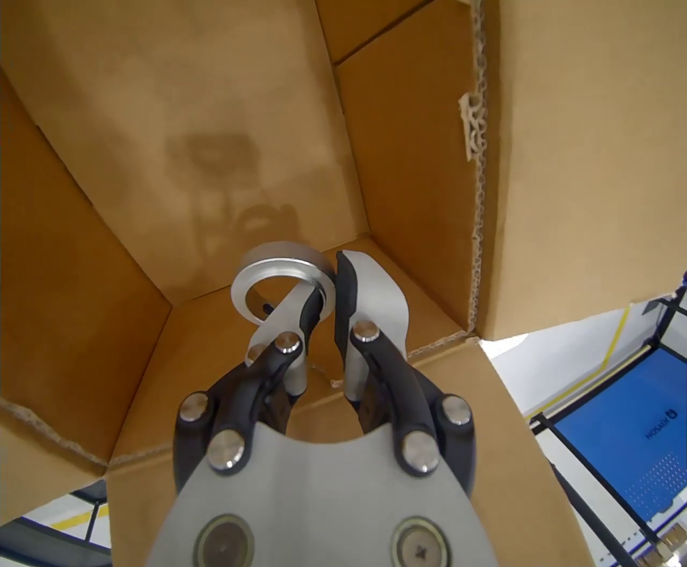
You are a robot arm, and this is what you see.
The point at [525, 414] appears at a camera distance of 206.4 cm.
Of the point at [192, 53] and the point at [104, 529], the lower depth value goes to the point at [192, 53].
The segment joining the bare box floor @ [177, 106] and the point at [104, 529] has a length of 228.4 cm.
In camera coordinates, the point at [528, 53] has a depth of 7.2 cm.
